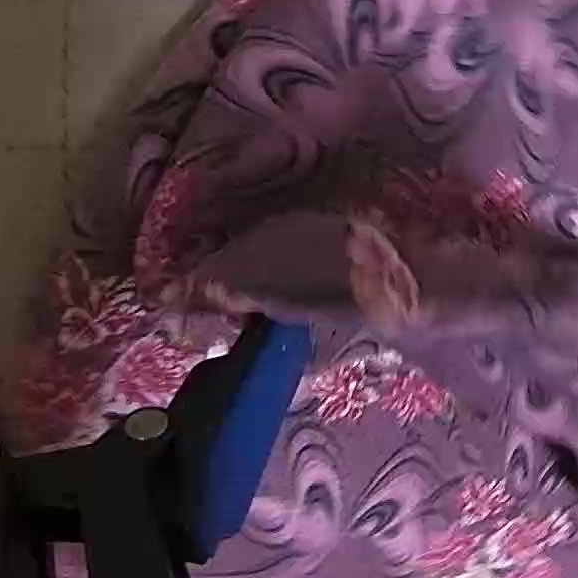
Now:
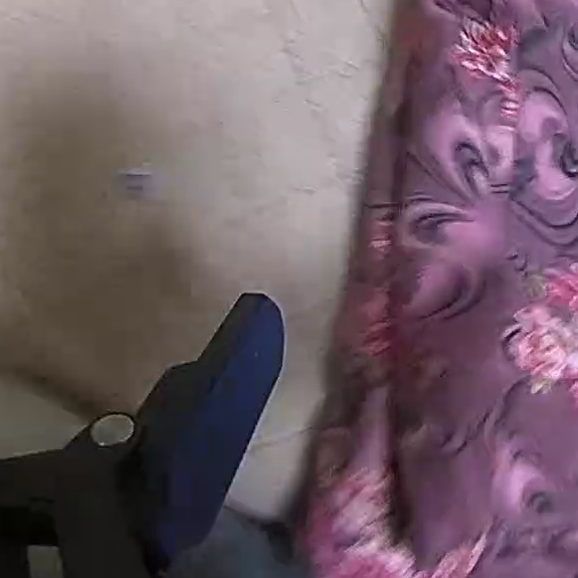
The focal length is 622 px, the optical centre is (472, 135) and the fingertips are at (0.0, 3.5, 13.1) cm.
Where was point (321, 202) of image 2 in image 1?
[145, 24]
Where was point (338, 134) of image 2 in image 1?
out of view
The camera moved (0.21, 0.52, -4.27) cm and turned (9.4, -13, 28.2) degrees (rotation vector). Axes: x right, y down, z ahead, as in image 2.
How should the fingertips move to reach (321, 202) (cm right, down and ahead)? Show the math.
Same point in image 1: (145, 24)
Lens distortion: significant, but it mostly cancels in the depth
Without the rotation = (145, 24) rotated by (-9.4, 13, -28.2) degrees = (315, 249)
Shift in y = 249 - 202 = 47 px
Pixels from centre = 249 - 135 = 114 px
Depth = (focal length · move down - pixels from centre · move ahead) / shift = (622 · 0.52 - 114 · (-4.27)) / 47 = (323.44 - (-486.78)) / 47 = 810.22 / 47 = 17.2 cm
Right of the camera = (x - centre x) · depth / focal length = (321 - 472) · 17.2 / 622 = -4.2 cm
Down from the camera = (y - centre y) · depth / focal length = (202 - 135) · 17.2 / 622 = 1.9 cm
From the fingertips = (right, down, depth) - fingertips = (-4.2, 1.9, 17.2) - (0.0, 3.5, 13.1) = (-4.2, -1.6, 4.1) cm
Is that point where the fingertips would close? no
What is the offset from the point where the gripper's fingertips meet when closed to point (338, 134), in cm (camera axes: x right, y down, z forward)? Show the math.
Same point in image 1: out of view, so can't triangulate
Depth ≈ 18.8 cm
Right of the camera = (x - centre x) · depth / focal length = (338 - 472) · 18.8 / 622 = -4.1 cm
Down from the camera = (y - centre y) · depth / focal length = (134 - 135) · 18.8 / 622 = 0.0 cm
From the fingertips = (right, down, depth) - fingertips = (-4.1, 0.0, 18.8) - (0.0, 3.5, 13.1) = (-4.1, -3.5, 5.7) cm
Is that point where the fingertips would close? no
